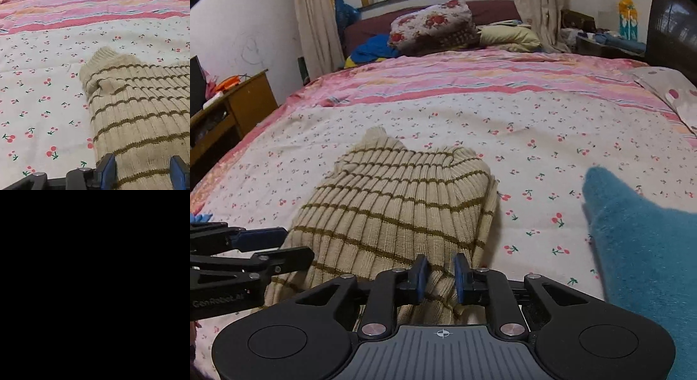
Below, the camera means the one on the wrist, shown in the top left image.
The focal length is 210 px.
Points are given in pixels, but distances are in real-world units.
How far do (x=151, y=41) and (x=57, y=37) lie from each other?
212mm

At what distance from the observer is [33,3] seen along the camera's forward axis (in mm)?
750

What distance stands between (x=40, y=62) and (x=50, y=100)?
0.12 meters

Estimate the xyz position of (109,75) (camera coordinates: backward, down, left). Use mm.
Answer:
(-258, -23, -18)

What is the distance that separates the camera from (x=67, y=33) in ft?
1.65

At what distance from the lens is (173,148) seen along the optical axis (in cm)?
15.8

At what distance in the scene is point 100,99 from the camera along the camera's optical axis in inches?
9.06

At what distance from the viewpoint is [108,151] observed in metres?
0.17

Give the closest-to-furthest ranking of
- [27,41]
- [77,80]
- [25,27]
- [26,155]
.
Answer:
[26,155], [77,80], [27,41], [25,27]

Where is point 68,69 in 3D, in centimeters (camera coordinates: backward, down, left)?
(-37.6, -4.5, 4.7)

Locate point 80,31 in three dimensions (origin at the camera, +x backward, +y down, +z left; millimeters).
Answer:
(-510, -156, 40)

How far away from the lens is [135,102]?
20.6cm

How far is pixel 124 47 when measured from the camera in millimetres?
424

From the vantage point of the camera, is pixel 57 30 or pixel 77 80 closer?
pixel 77 80

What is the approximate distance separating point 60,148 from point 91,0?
0.62 meters

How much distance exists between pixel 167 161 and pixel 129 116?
5.5 centimetres

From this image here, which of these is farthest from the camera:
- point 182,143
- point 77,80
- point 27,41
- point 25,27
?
point 25,27

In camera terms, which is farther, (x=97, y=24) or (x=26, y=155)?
(x=97, y=24)

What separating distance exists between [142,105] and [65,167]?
0.340ft

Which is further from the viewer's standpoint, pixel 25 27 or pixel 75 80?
pixel 25 27

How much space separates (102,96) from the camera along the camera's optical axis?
234 mm

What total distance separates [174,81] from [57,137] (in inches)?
6.18

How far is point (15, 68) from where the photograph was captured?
1.271ft
